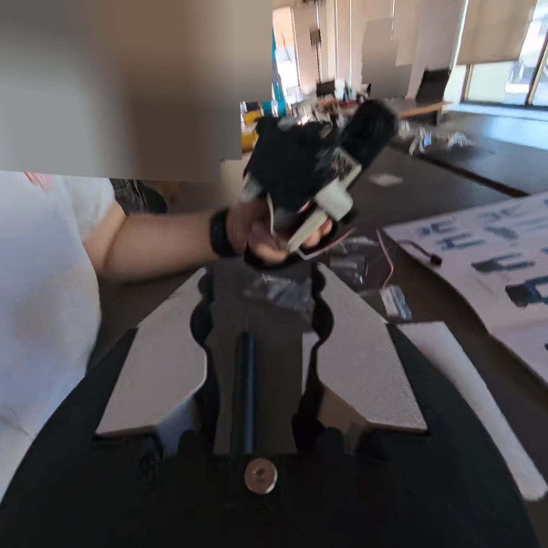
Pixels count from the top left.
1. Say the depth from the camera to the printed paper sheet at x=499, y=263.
About 274mm.
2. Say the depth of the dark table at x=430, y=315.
About 247mm.
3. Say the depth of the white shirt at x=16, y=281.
About 186mm.
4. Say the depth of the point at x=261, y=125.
About 159mm.
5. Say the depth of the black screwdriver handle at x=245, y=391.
About 208mm.
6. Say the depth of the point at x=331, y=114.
About 4098mm.
